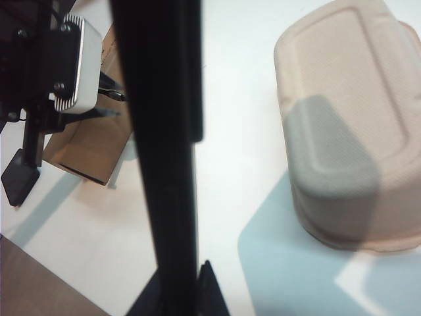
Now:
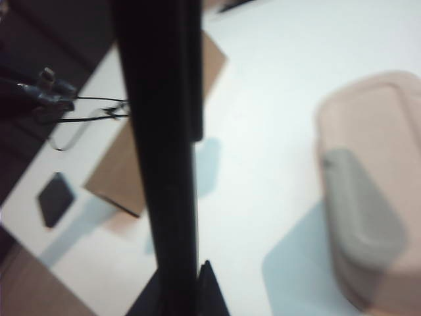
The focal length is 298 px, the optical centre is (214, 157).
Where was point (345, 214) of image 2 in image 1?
[303, 148]
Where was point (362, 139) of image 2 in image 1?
[319, 70]
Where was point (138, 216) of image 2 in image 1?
[105, 183]
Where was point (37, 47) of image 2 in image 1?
out of view
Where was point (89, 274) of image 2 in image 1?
[60, 246]
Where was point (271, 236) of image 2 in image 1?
[237, 184]
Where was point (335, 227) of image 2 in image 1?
[294, 162]
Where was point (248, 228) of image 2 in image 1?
[214, 180]
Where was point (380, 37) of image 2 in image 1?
out of view
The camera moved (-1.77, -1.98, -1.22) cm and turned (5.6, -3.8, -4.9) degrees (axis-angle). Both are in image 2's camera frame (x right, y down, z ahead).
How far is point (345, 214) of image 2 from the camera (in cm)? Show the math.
Match in image 1: (303, 148)
Lens distortion: small
Without the rotation = (303, 148) rotated by (-5.6, 3.8, 4.9) degrees = (324, 186)
Disparity in y = 186 − 214 = -28 px
Pixels from centre = 186 − 157 = 29 px
Depth = (focal length × move down − pixels from centre × move ahead) ÷ disparity = (298 × (-1.98) − 29 × (-1.22)) ÷ (-28) = (-590.04 − (-35.38)) ÷ (-28) = -554.66 ÷ (-28) = 19.8 cm
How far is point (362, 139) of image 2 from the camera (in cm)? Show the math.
Match in image 1: (319, 70)
Lens distortion: small
Without the rotation = (319, 70) rotated by (-5.6, 3.8, 4.9) degrees = (345, 109)
Disparity in y = 109 − 139 = -30 px
Pixels from centre = 109 − 157 = -48 px
Depth = (focal length × move down − pixels from centre × move ahead) ÷ disparity = (298 × (-1.98) − (-48) × (-1.22)) ÷ (-30) = (-590.04 − 58.56) ÷ (-30) = -648.6 ÷ (-30) = 21.6 cm
